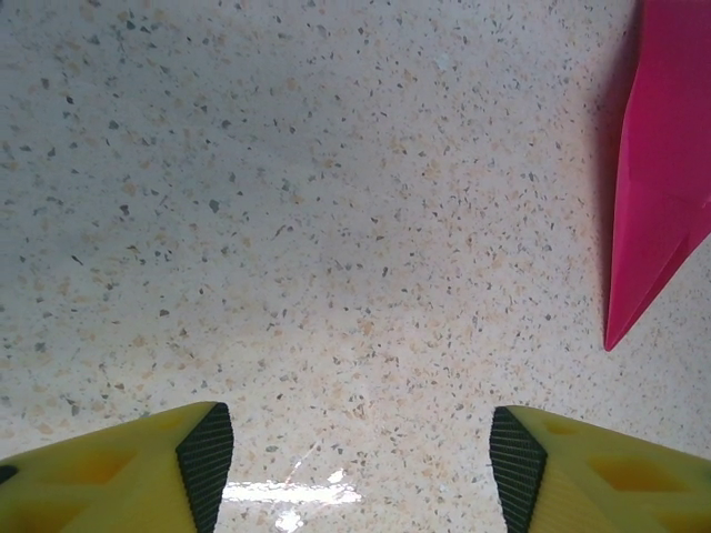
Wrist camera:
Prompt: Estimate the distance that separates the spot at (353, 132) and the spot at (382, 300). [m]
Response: 0.070

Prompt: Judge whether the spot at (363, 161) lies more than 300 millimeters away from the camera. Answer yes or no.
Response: no

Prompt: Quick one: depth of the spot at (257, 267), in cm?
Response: 15.8

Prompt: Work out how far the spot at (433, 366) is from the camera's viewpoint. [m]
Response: 0.196

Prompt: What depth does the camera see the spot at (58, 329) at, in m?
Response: 0.131

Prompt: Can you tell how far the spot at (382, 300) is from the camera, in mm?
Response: 183

